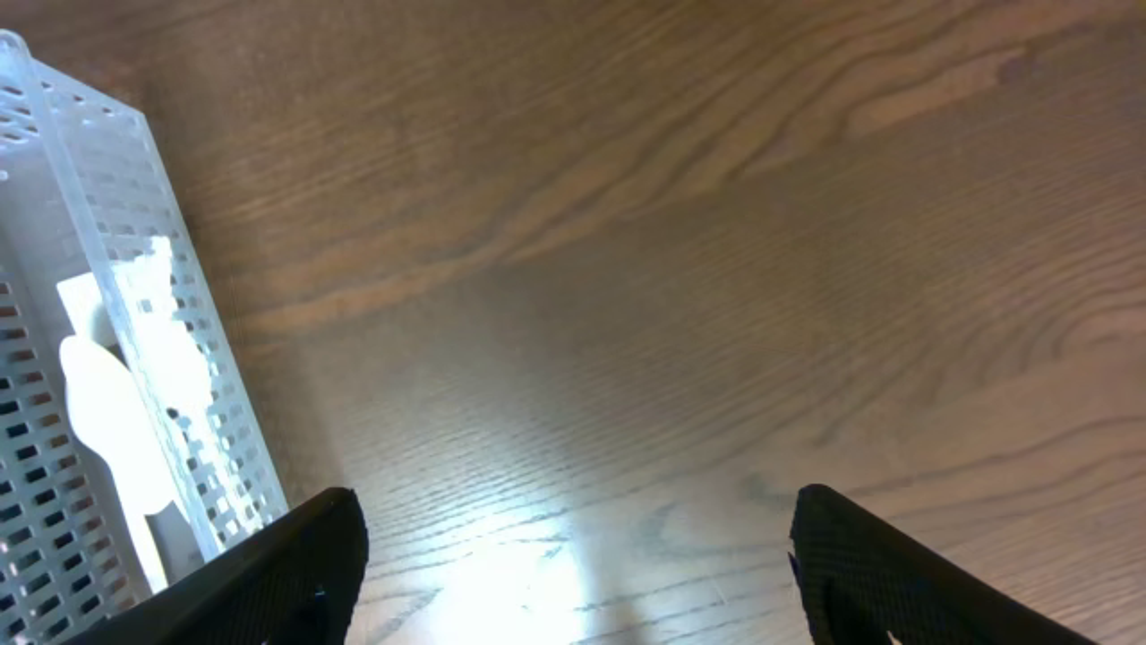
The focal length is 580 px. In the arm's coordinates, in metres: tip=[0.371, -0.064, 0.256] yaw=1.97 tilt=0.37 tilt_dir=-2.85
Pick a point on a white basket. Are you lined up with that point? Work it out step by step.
White basket: pixel (90, 212)
Spot straight below the gripper: (552, 351)
Gap right in the picture ~ -0.213 m
Gap up in the picture ~ 0.072 m
Picture right, in the arm's axes = (cos(yaw), sin(yaw)) = (cos(1.97), sin(1.97)) = (-0.389, 0.921)
Picture up, in the arm's axes = (-sin(yaw), cos(yaw)) = (-0.921, -0.389)
Move = gap right * picture right + gap up * picture up = -0.213 * (-0.389, 0.921) + 0.072 * (-0.921, -0.389) = (0.017, -0.224) m
New position = tip + move = (0.371, -0.064) + (0.017, -0.224) = (0.388, -0.288) m
Length of the move = sqrt(0.017**2 + (-0.224)**2) = 0.225 m
Lined up (within 0.02 m)? 0.225 >= 0.02, so no
